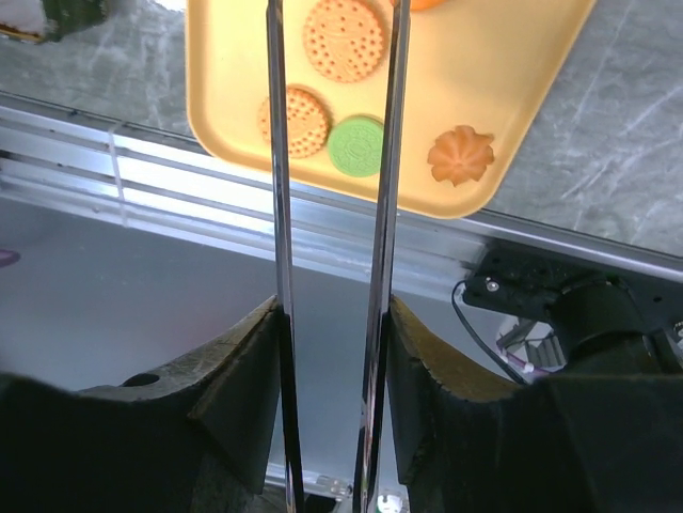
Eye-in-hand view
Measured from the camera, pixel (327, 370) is 18.4 inches away.
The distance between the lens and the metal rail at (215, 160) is 12.7 inches.
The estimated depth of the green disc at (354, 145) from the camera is 11.4 inches.
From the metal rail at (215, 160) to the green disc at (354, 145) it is 4.4 inches.
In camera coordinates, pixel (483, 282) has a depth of 14.1 inches.
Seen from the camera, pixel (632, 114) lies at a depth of 10.5 inches.
